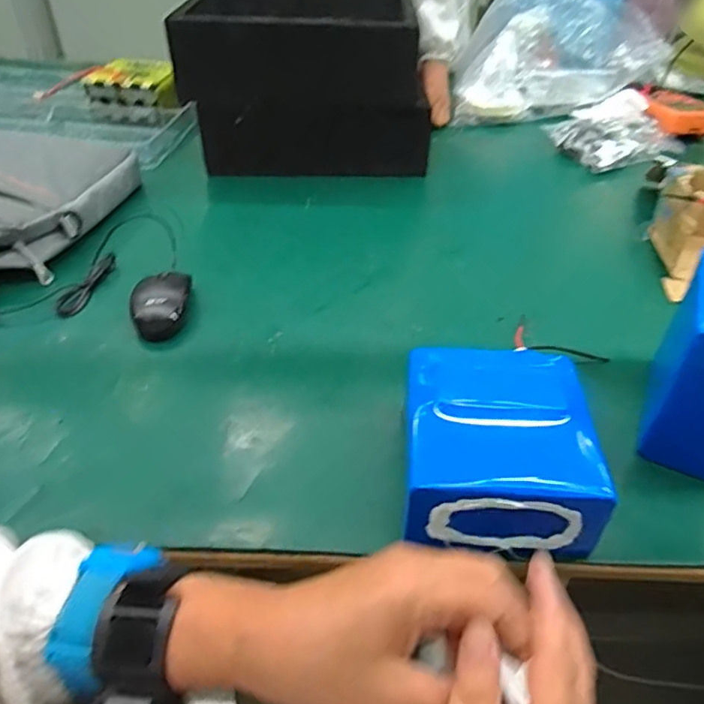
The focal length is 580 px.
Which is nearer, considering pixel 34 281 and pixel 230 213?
pixel 34 281

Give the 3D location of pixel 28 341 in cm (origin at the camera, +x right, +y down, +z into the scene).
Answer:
(-34.1, -1.3, 62.6)

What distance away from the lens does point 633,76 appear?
108.2cm

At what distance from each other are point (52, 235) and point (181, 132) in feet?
1.378

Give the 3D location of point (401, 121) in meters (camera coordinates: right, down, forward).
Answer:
(0.078, -0.364, 0.890)

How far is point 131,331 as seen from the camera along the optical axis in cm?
64.0

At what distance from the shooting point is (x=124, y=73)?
1.098 metres

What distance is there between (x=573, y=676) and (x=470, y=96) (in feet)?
3.689

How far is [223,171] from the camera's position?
94.4 cm

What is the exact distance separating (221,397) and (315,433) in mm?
100

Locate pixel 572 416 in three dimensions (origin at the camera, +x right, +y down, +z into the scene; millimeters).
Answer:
(167, 48, 438)

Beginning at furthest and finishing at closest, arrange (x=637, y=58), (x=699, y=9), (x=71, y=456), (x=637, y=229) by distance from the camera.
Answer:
(x=699, y=9) > (x=637, y=58) > (x=637, y=229) > (x=71, y=456)

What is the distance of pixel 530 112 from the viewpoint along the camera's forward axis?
3.746 feet

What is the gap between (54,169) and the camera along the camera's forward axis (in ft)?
2.625

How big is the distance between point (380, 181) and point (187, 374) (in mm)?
498

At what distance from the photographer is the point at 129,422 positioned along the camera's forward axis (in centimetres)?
55.6

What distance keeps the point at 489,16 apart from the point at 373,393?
102.7 centimetres

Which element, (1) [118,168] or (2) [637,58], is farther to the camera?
(2) [637,58]

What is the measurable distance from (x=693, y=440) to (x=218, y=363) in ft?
1.448

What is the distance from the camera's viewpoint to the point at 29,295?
2.250 feet

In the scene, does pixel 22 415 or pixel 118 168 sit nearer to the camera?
pixel 22 415

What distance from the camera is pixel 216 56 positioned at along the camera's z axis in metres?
0.854

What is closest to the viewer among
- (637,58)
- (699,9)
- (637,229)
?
(637,229)
